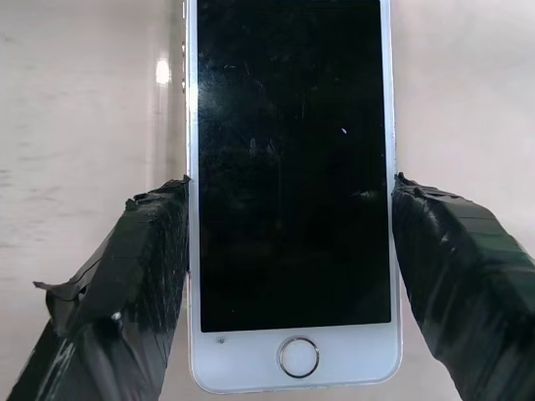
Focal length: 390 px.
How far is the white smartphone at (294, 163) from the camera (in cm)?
9.8
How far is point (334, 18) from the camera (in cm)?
10.0
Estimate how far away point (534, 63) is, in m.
0.126
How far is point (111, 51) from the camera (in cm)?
10.8
